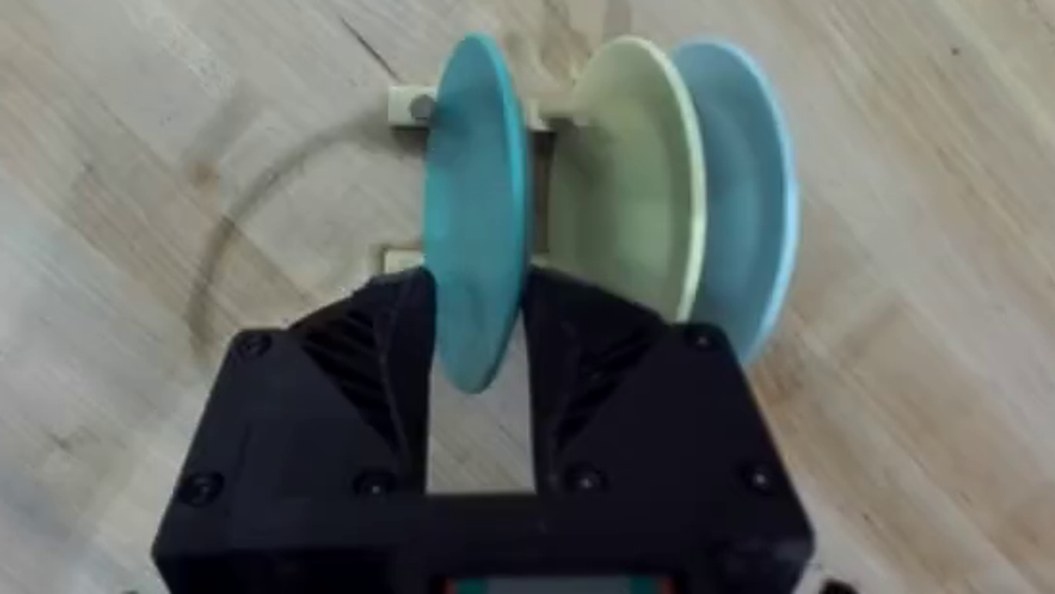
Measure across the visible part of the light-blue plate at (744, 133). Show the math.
Real size ≈ 9.1 cm
Edges: (729, 45), (753, 359)
Size in pixels = √((753 - 729)² + (359 - 45)²) = 315 px
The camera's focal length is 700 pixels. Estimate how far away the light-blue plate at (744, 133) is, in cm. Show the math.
Depth = focal length × real size / size in pixels = 700 × 9.1 / 315 = 20.2 cm
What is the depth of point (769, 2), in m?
0.29
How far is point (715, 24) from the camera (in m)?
0.29
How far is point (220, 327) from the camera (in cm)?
29.5
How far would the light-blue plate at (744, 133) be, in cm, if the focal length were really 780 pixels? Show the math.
Depth = focal length × real size / size in pixels = 780 × 9.1 / 315 = 22.5 cm
